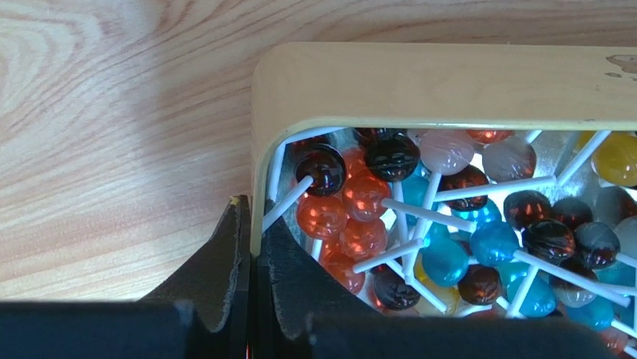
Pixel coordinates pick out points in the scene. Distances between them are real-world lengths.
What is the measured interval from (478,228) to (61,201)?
141 mm

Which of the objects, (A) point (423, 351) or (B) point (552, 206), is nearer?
(A) point (423, 351)

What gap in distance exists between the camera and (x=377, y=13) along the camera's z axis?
15.5 cm

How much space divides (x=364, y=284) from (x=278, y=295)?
0.089 meters

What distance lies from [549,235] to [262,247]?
0.331 ft

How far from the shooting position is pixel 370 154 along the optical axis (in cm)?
14.7

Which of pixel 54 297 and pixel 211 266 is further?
pixel 54 297

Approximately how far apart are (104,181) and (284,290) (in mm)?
110

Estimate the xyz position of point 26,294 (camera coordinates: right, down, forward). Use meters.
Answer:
(-0.113, 0.045, 0.183)

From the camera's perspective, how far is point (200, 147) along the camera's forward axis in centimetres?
16.6

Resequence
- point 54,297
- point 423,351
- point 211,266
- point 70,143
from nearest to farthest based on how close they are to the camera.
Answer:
point 423,351 → point 211,266 → point 70,143 → point 54,297

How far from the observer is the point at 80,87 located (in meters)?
0.149

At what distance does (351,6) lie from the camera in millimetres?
152

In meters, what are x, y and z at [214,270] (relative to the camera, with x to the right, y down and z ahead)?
(-0.019, 0.016, 0.089)

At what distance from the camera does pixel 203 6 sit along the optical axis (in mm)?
144

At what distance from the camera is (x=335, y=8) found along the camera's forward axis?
15.2 cm

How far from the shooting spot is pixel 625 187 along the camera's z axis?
171 mm
